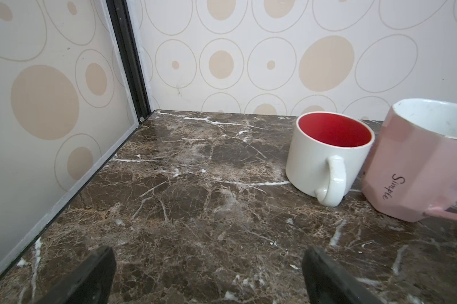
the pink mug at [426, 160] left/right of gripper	right
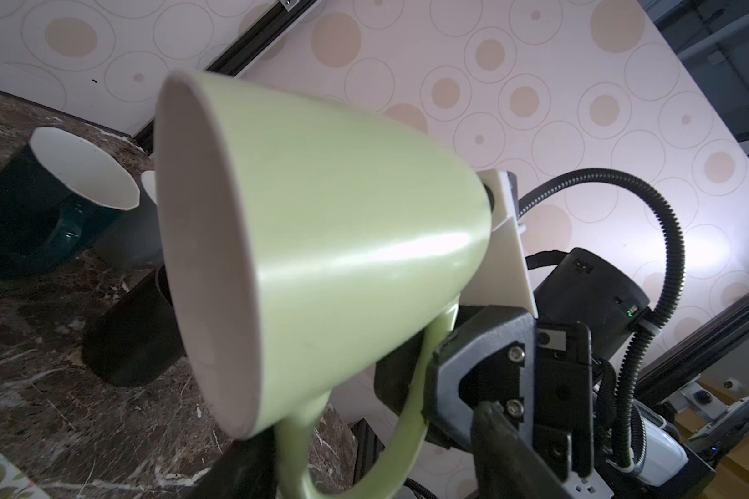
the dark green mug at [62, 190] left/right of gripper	left
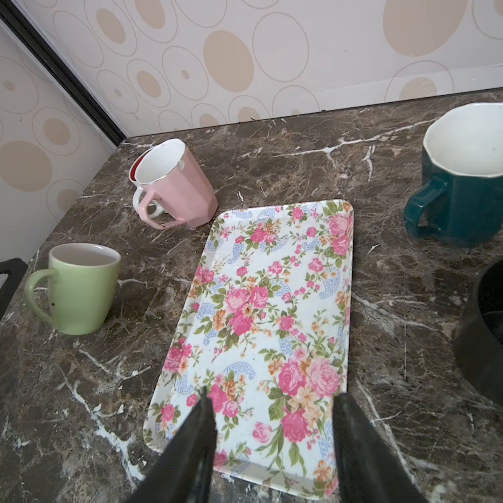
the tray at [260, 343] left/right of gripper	left
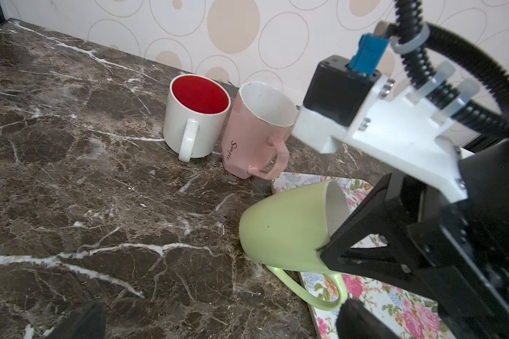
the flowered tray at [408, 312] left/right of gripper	right
